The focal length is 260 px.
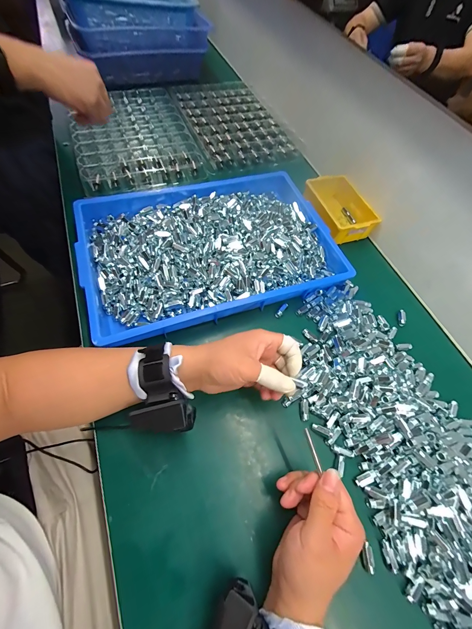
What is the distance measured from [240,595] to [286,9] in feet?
4.43

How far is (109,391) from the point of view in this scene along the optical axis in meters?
0.32

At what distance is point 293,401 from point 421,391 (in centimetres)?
18.7

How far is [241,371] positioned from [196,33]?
3.215 feet

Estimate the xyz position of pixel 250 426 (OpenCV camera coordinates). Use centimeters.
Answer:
(2.0, 15.3, 36.1)

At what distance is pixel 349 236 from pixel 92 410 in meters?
0.52

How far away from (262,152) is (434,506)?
72.4 cm

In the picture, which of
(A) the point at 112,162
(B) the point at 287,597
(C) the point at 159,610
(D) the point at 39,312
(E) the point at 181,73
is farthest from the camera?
(D) the point at 39,312

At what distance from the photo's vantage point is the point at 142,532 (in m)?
0.29

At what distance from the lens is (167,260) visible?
1.413 feet

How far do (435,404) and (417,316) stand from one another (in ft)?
0.61

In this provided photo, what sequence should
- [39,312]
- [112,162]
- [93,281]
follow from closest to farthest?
[93,281] → [112,162] → [39,312]

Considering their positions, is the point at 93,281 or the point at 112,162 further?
the point at 112,162

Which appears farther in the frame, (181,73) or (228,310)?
(181,73)

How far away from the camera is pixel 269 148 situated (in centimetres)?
65.1

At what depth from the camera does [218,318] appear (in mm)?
428

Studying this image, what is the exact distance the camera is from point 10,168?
0.49 meters

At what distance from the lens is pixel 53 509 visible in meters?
0.37

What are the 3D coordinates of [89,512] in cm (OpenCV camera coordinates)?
(-22.8, 30.8, 40.8)

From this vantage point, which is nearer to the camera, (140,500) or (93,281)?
(140,500)

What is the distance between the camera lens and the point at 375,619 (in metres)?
0.28

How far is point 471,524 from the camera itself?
317mm

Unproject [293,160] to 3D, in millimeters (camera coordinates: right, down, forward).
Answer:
(147, -398, 678)
